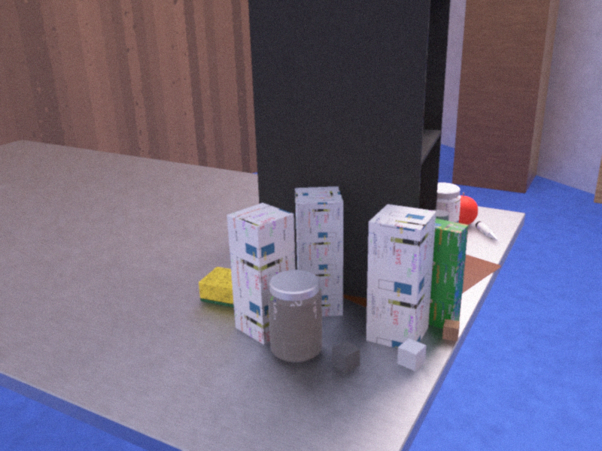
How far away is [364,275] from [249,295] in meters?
0.224

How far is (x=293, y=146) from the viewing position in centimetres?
97.2

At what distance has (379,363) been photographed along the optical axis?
2.796 feet

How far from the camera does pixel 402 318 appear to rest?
33.93 inches

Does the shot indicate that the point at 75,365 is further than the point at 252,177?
No

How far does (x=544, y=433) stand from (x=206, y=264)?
138.9cm

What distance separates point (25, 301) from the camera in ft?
3.433

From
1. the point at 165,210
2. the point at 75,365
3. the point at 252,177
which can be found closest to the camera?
the point at 75,365

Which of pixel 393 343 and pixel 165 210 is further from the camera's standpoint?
pixel 165 210

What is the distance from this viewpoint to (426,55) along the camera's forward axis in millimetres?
846

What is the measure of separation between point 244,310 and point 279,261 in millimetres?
104

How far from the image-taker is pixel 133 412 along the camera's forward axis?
76.7 cm

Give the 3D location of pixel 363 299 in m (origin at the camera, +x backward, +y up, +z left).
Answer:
(-1.024, -0.129, -0.109)

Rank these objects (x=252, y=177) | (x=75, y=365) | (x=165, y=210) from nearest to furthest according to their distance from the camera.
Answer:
(x=75, y=365) < (x=165, y=210) < (x=252, y=177)

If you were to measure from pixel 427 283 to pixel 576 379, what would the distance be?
1.622 meters

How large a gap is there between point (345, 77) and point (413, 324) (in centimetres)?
38.5

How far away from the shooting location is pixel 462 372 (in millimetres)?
2244

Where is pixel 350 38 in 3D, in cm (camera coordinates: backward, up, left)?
(-87.5, 27.8, -7.3)

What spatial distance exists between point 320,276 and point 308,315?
0.127 metres

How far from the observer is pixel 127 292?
3.514 feet

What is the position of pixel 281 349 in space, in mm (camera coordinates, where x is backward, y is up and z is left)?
(-850, -179, 28)

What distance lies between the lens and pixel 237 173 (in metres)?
1.734
